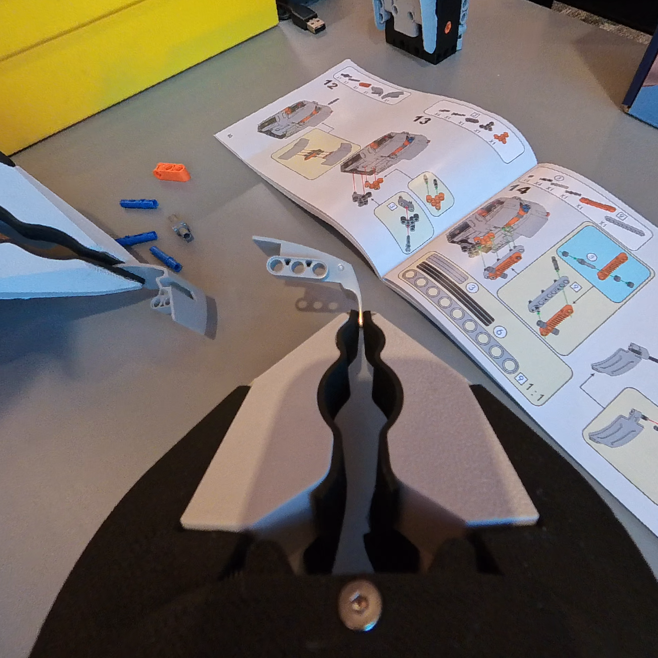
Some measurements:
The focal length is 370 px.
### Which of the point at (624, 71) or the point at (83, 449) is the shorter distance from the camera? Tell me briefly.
The point at (83, 449), I think.

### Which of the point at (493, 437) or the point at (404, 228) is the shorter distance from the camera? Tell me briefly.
The point at (493, 437), I think.

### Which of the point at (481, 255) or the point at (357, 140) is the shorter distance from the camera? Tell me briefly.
The point at (481, 255), I think.

